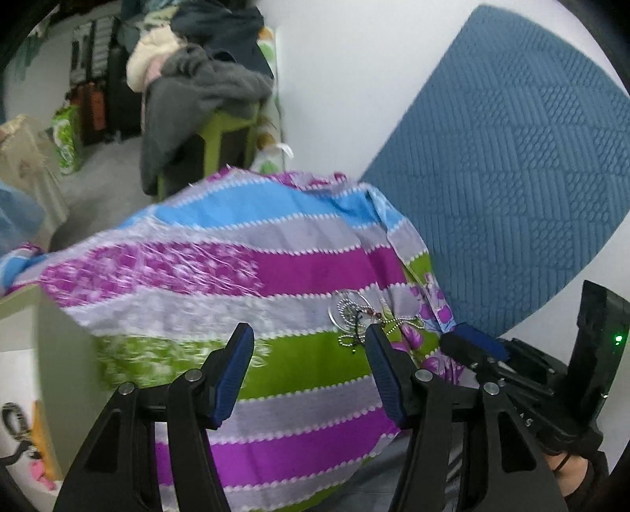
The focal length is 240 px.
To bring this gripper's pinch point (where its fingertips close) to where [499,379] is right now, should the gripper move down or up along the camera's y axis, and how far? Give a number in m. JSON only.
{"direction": "down", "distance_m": 0.039}

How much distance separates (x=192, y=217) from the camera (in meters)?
0.298

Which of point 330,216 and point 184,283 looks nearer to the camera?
point 184,283

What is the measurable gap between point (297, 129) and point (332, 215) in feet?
1.550

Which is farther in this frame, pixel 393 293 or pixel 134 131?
pixel 134 131

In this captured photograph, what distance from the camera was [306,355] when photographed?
0.791 ft

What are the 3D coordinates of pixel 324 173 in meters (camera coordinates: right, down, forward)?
(0.040, -0.249, 0.629)

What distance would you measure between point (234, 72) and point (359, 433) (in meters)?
0.751

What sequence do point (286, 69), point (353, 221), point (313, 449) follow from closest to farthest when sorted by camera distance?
point (313, 449) → point (353, 221) → point (286, 69)

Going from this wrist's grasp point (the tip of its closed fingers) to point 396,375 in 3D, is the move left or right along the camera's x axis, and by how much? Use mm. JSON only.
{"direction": "right", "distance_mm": 33}

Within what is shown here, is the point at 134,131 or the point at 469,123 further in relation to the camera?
the point at 134,131

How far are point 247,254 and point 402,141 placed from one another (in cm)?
29.1

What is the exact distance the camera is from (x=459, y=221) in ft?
0.946

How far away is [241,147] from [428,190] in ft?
2.023

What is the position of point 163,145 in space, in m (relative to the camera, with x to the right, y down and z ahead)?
(-0.392, -0.321, 0.512)

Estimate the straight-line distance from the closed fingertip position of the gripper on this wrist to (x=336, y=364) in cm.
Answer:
14.1

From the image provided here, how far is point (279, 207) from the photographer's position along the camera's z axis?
339 mm

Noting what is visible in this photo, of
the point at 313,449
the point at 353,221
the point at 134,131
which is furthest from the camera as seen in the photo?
the point at 134,131

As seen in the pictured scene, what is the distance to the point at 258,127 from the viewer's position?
2.273ft

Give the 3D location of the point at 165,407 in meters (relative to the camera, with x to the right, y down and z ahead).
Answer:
(-0.045, 0.045, 0.057)

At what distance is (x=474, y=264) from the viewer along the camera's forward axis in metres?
0.277

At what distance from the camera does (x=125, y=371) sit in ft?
0.525

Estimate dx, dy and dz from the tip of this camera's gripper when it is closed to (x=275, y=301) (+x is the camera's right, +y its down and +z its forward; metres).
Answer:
(-0.038, 0.006, 0.138)

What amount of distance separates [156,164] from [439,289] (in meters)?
0.806

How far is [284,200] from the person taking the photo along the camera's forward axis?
0.340 m

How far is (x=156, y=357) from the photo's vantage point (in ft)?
0.585

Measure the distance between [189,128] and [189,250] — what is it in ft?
1.395
